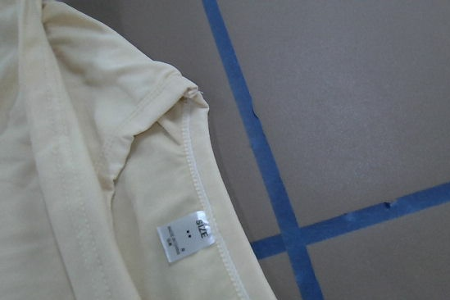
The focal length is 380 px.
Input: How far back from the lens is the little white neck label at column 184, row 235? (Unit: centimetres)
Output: Roughly 19.6 cm.
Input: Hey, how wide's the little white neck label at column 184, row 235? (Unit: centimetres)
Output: Roughly 2.6 cm.
